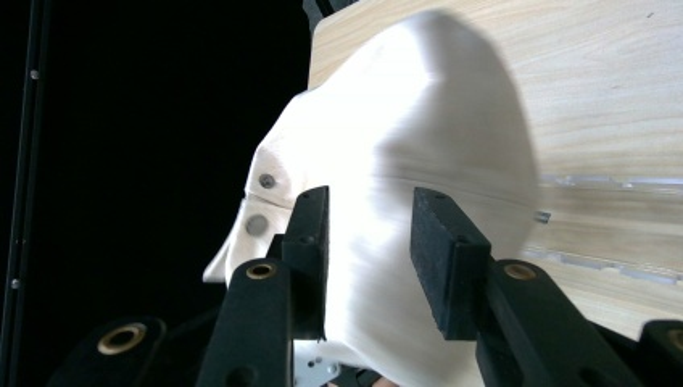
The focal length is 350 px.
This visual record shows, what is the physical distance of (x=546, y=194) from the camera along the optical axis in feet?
1.099

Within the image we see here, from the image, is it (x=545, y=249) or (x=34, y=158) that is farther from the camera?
(x=34, y=158)

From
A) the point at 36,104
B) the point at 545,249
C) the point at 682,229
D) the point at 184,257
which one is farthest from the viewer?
the point at 184,257

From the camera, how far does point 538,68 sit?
34.7 centimetres

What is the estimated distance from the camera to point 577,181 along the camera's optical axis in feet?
1.037

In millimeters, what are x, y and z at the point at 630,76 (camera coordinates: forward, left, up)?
(292, -243, 98)

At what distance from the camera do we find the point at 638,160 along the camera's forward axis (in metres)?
0.285

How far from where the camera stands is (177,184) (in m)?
0.772

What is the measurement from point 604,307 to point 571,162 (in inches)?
5.10

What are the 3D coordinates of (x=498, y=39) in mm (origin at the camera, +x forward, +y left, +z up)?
(380, -172, 168)

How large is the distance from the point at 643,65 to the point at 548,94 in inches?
2.80

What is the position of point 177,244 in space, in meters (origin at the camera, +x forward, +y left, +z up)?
(0.790, 0.369, -0.116)

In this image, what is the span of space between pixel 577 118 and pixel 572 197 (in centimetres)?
7.3

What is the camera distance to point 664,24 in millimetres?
279

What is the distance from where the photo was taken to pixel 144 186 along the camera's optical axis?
72.6 centimetres

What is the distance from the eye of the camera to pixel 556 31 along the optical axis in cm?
33.7

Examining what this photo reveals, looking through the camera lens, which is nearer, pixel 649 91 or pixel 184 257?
pixel 649 91

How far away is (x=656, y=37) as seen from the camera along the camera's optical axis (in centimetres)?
28.1

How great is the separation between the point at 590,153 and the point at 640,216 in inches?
2.53

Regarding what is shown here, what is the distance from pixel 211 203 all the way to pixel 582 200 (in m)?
0.737

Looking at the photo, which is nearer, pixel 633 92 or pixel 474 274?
pixel 474 274

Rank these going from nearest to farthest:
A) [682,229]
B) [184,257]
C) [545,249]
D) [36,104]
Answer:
[682,229]
[545,249]
[36,104]
[184,257]
